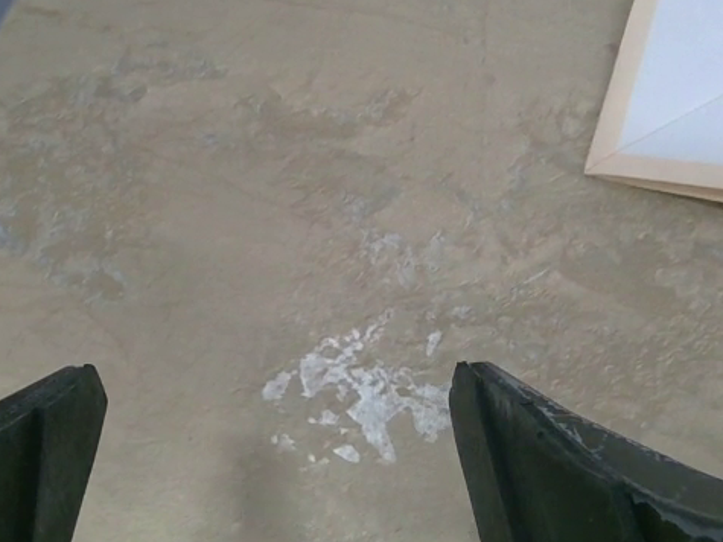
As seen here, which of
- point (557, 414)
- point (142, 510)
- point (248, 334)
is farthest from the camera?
point (248, 334)

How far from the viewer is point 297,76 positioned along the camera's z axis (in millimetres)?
274

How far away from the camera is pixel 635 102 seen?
24.5 centimetres

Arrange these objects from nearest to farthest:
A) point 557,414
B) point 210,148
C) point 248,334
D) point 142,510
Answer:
point 557,414 < point 142,510 < point 248,334 < point 210,148

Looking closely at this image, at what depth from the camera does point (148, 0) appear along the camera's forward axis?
302 mm

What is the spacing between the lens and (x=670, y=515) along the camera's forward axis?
0.231 ft

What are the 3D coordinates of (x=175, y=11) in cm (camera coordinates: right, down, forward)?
(-8.7, -12.1, 29.7)

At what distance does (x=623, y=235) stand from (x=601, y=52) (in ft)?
0.26

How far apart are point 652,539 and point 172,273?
0.661 feet

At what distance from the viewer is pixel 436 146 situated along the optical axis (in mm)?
253

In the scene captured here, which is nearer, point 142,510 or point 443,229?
point 142,510

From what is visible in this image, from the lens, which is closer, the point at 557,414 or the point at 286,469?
the point at 557,414

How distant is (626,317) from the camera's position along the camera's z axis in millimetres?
220

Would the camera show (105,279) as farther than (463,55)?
No

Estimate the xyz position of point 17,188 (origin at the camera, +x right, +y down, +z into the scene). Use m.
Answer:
(-0.146, -0.035, 0.265)

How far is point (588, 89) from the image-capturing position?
0.26m

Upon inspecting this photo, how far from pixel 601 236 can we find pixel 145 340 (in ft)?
0.54

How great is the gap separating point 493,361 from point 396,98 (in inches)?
4.46

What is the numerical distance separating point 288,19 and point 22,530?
242mm

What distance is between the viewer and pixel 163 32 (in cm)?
29.3

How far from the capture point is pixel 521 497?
0.11m

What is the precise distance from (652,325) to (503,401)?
0.384 ft

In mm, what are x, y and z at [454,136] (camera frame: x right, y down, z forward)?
(35, -52, 255)
